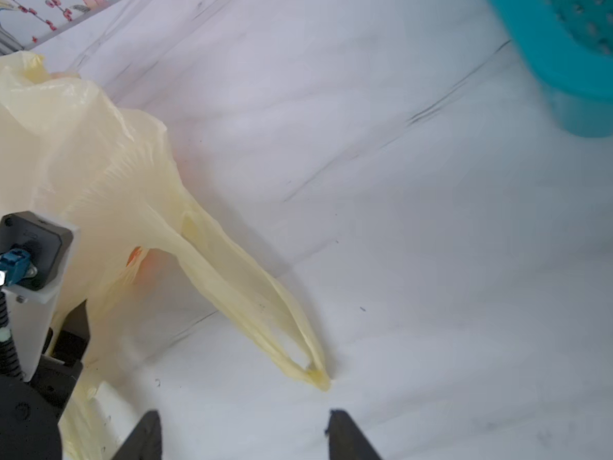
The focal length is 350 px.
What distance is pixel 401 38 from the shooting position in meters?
0.280

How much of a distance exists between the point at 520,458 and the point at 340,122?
0.218 meters

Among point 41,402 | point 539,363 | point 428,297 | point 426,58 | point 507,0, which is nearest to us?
point 41,402

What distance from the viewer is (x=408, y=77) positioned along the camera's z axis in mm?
269

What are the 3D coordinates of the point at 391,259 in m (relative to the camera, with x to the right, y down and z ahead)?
(0.052, 0.018, 0.239)

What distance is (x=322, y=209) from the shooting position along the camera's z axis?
0.873ft

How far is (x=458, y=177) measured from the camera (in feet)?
0.783

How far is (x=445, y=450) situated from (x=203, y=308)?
0.186m

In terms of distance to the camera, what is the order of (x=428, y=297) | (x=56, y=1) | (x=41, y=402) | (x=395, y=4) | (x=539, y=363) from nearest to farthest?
(x=41, y=402) → (x=539, y=363) → (x=428, y=297) → (x=395, y=4) → (x=56, y=1)

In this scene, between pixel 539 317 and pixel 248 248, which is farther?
pixel 248 248

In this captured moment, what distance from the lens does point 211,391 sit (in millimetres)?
259

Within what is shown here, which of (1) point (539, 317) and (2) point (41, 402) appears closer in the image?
(2) point (41, 402)

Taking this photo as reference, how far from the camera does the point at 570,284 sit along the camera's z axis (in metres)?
0.205

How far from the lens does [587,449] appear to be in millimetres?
185

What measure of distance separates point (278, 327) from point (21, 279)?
16.4 cm

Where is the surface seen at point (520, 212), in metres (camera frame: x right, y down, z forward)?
(0.117, -0.009, 0.222)

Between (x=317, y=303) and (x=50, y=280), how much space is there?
0.167 metres

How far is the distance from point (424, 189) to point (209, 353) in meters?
0.194

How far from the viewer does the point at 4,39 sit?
0.606 m

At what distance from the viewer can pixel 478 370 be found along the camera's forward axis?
0.207m

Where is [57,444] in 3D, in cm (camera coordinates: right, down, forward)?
(-10.1, 8.2, 12.3)

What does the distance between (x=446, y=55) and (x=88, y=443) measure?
41.6 cm

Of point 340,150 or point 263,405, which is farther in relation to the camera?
point 340,150
